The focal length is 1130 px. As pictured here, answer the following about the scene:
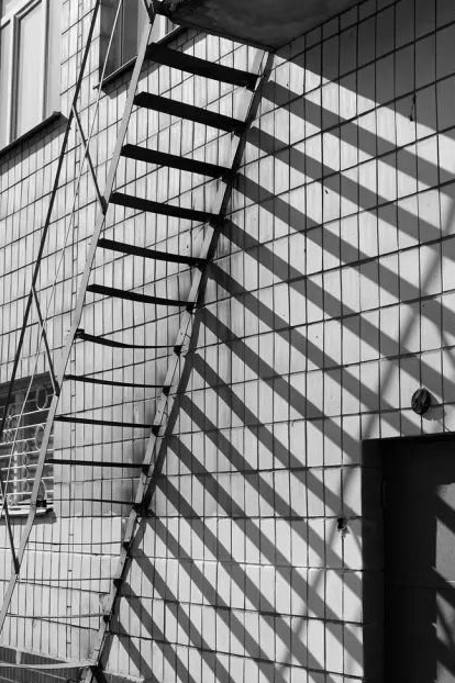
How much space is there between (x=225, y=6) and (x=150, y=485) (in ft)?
10.5

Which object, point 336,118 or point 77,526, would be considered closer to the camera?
point 336,118

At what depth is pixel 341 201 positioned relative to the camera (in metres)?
6.25

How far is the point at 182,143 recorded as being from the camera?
25.6 feet

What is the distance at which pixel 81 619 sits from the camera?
846 cm

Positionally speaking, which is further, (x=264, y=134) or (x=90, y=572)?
(x=90, y=572)

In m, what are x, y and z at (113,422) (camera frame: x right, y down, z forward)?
(-0.78, 0.56, 7.86)

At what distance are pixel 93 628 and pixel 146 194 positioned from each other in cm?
317

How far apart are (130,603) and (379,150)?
3651mm

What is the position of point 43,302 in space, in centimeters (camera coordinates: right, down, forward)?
(-155, -32, 973)

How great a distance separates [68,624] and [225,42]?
4441 mm

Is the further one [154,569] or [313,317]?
[154,569]

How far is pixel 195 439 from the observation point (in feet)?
24.0

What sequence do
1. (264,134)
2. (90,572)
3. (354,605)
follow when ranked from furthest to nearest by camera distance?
(90,572) → (264,134) → (354,605)

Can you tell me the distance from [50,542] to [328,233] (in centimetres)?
408

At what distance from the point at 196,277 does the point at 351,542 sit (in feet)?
7.53

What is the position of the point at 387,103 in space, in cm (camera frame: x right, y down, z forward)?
(85, -126, 599)

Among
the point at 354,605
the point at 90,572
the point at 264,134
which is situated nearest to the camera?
the point at 354,605

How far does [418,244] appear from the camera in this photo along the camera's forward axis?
564 cm

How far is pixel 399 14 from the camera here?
236 inches

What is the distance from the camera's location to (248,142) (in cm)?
710

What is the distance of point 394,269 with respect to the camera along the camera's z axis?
5.78 meters

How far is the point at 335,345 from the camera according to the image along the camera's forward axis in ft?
20.2
